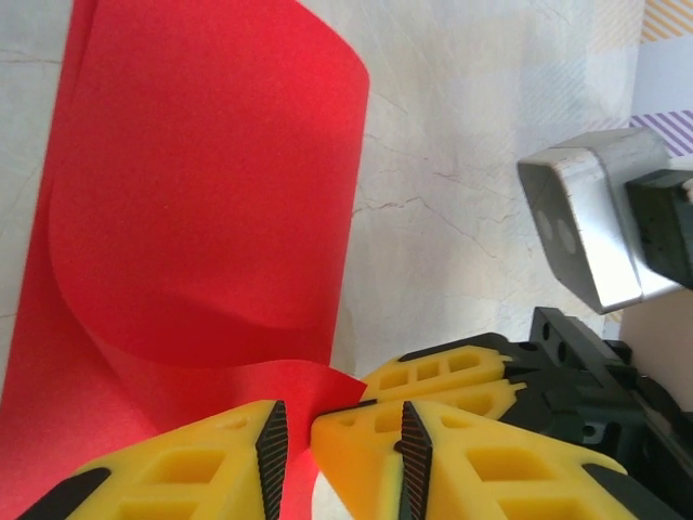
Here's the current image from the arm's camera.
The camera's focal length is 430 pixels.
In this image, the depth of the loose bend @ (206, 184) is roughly 0.12 metres.
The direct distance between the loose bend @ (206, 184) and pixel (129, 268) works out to 0.03 metres.
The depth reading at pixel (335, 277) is 0.16 metres.
